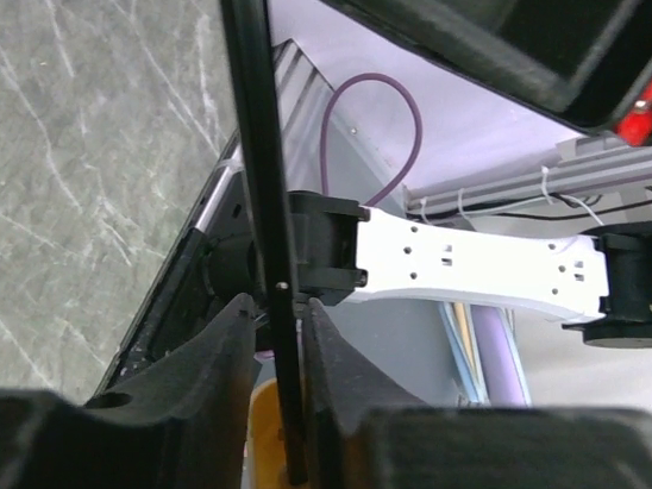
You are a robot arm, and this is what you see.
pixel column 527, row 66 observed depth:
7.3 centimeters
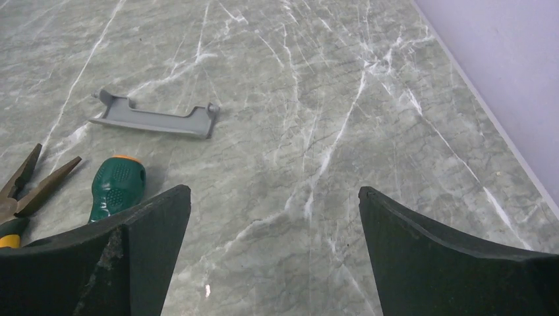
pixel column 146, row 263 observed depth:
10.2 centimeters
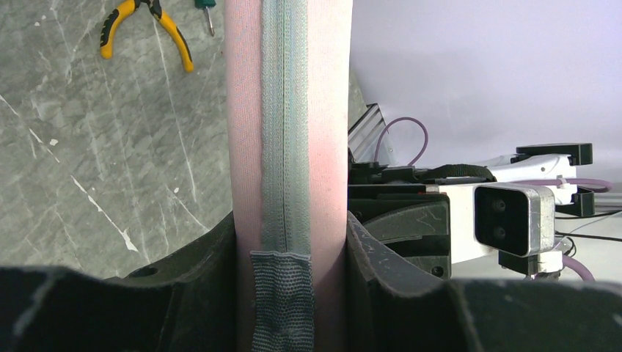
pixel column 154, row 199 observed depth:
40.5 centimeters
